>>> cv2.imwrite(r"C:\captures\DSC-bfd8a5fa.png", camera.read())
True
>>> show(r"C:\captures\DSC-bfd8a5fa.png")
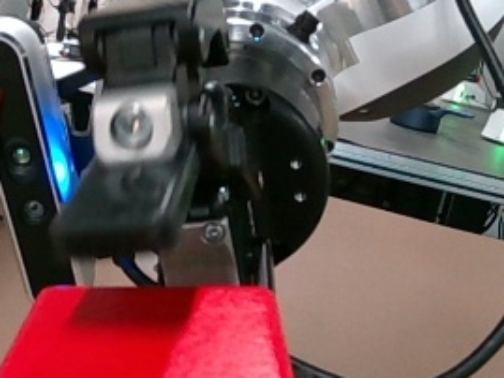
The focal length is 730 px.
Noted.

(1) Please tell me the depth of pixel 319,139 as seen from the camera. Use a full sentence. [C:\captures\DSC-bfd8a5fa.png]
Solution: Along the camera's viewing axis, pixel 319,139 is 11.0in out.
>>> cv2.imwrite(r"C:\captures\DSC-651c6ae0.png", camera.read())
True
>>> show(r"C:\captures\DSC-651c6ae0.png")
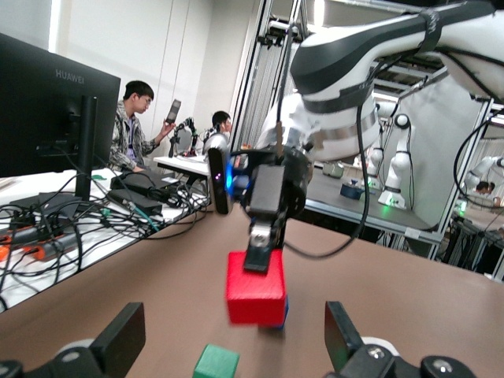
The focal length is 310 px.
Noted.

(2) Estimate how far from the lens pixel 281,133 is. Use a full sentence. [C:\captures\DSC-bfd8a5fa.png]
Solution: Along the camera's viewing axis, pixel 281,133 is 10.7in out.
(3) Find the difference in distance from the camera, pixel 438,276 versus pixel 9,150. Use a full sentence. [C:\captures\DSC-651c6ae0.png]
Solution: Relative to pixel 9,150, pixel 438,276 is further back by 13.1in.
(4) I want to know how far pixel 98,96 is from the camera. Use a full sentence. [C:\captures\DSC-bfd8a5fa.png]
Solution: The range from the camera to pixel 98,96 is 6.6in.
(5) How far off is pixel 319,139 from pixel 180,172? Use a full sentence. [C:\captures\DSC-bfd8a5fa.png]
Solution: Measured point to point, pixel 180,172 and pixel 319,139 are 5.3in apart.
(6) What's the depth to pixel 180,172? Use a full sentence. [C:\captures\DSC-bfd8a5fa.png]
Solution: Pixel 180,172 appears at a camera distance of 6.0in.
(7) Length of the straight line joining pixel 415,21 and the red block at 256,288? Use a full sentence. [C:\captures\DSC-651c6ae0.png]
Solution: Between pixel 415,21 and the red block at 256,288, the distance is 15.8in.
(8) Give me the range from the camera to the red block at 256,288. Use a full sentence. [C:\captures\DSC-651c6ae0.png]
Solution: From the look of it, the red block at 256,288 is 12.1in from the camera.
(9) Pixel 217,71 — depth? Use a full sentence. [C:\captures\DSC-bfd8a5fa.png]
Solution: The image puts pixel 217,71 at a depth of 10.4in.
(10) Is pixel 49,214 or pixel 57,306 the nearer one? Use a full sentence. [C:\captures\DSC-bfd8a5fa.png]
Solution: Between pixel 49,214 and pixel 57,306, the lens is nearest to pixel 57,306.
